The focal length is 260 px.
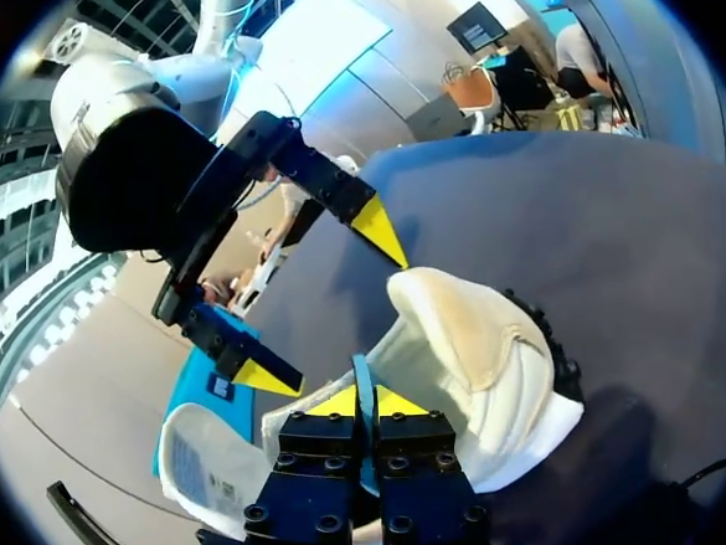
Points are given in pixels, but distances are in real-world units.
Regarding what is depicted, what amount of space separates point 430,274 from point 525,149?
30.0 cm

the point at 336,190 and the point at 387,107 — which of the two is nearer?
the point at 336,190

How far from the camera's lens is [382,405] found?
0.09 m

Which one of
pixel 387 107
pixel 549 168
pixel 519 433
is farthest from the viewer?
pixel 387 107

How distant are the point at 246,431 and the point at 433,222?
44.5cm

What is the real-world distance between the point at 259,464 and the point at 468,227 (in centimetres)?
28.7

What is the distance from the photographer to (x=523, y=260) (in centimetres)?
19.1

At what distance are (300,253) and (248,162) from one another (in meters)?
0.70

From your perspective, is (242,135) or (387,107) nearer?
(242,135)

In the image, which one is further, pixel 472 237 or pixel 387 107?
pixel 387 107

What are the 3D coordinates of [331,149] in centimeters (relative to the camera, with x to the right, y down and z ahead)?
(-23.9, -94.3, 184.9)

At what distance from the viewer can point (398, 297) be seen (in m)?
0.10

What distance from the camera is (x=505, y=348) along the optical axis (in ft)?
0.25

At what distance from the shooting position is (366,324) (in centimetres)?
31.1

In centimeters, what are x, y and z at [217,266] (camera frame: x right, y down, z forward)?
(-131.9, -7.1, 213.1)

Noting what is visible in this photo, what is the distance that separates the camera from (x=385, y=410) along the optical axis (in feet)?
0.28

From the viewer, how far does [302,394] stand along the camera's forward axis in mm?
322

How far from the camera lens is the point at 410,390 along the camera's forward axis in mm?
121

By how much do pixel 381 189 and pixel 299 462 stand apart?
1.885 ft

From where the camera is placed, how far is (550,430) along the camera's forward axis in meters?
0.09

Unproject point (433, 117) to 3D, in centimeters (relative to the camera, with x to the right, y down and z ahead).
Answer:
(37.1, -83.6, 119.4)

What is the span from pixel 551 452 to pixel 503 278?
0.469ft

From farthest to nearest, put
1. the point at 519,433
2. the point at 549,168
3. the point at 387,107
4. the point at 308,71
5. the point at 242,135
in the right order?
the point at 387,107
the point at 308,71
the point at 549,168
the point at 242,135
the point at 519,433
